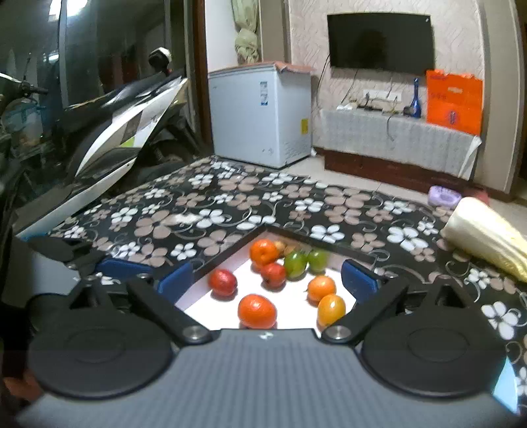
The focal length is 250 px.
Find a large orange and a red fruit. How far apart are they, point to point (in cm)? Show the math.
Large orange: at (264, 252), depth ≈ 31.3 cm
Red fruit: at (222, 281), depth ≈ 27.2 cm
Gap in the image plane ≈ 5.6 cm
Depth gap = 31.3 - 27.2 = 4.1 cm
Straight-line distance = √(gap in the image plane² + depth gap²) = √(5.6² + 4.1²) = 6.9 cm
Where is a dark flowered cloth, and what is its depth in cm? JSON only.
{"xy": [191, 213], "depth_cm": 48.7}
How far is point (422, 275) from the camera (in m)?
0.286
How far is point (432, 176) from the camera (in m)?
1.406
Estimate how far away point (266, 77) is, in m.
1.695
